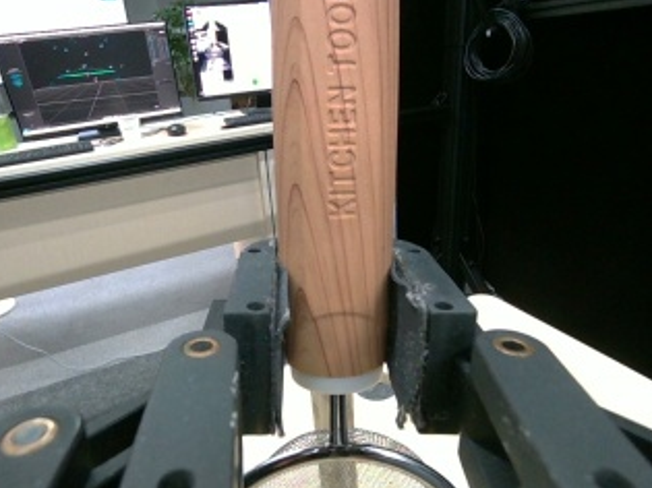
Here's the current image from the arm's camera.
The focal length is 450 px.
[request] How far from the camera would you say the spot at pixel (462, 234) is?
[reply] ~1.61m
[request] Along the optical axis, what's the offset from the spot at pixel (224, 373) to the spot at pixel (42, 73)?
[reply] ~1.49m
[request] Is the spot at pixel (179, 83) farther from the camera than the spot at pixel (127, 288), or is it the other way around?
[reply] The spot at pixel (127, 288)
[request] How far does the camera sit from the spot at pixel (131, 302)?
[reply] ~2.00m
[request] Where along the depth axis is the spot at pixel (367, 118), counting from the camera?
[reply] ~0.09m
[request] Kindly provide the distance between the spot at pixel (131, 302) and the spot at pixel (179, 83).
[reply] ~0.99m
